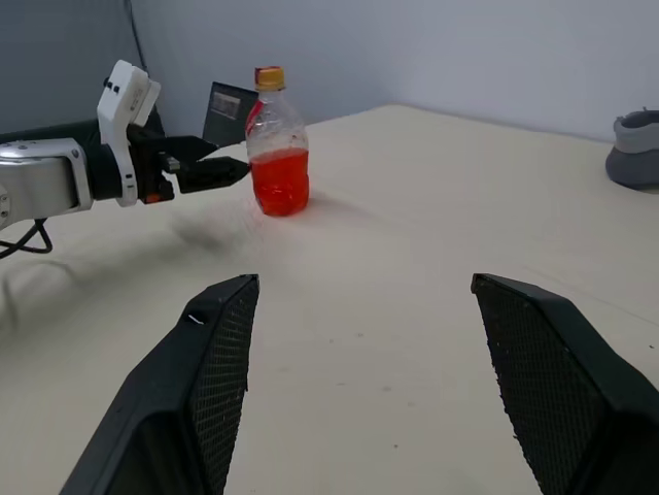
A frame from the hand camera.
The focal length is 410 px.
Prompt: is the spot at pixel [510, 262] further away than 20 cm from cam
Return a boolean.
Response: true

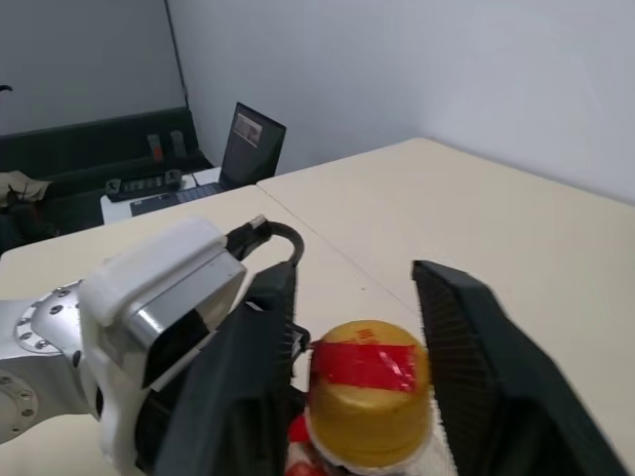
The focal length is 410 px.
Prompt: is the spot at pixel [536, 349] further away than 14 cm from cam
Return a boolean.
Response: false

